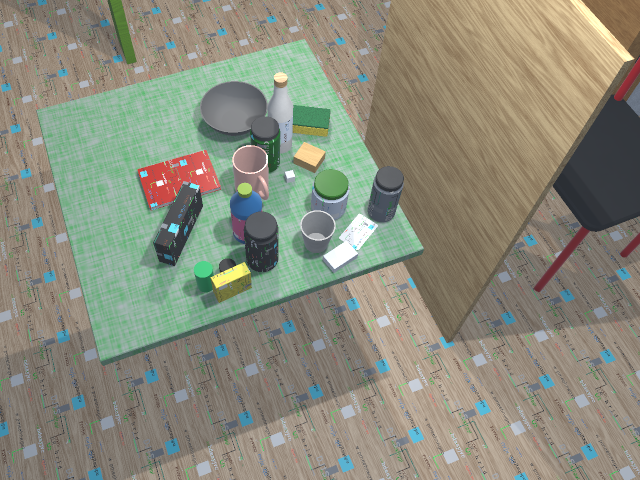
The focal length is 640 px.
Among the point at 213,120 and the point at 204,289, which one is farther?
the point at 213,120

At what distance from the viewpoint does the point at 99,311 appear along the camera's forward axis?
1.349 m

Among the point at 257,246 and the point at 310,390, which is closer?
the point at 257,246

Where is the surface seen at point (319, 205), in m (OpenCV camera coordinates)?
(-0.002, -0.078, 1.451)

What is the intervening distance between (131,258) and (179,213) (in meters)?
0.156

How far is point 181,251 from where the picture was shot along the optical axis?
4.694 feet

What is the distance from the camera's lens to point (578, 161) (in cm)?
208.5

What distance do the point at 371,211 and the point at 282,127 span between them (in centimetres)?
28.7

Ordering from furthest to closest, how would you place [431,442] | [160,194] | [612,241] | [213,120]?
[612,241] → [431,442] → [213,120] → [160,194]

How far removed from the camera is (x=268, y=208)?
1506 mm

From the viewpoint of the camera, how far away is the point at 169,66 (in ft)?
9.253

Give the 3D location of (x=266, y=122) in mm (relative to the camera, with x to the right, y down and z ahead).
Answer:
(-122, -268, 1461)

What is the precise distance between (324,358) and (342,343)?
8.4 centimetres

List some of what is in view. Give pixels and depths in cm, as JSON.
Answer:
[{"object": "box", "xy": [178, 223], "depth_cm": 137.1}, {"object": "bottle", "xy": [282, 111], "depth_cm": 146.3}, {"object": "bowl", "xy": [233, 107], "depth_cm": 165.0}, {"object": "cup", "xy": [317, 229], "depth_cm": 146.6}]

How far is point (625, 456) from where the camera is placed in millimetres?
2083

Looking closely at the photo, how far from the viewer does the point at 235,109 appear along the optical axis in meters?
1.648

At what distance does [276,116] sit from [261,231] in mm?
317

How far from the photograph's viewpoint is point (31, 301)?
2219 mm
